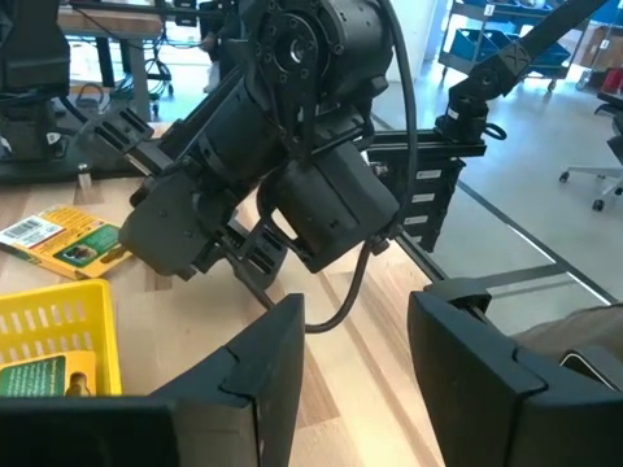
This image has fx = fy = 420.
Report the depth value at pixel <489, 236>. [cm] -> 214
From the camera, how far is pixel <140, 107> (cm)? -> 185
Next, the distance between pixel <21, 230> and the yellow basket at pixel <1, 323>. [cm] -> 16
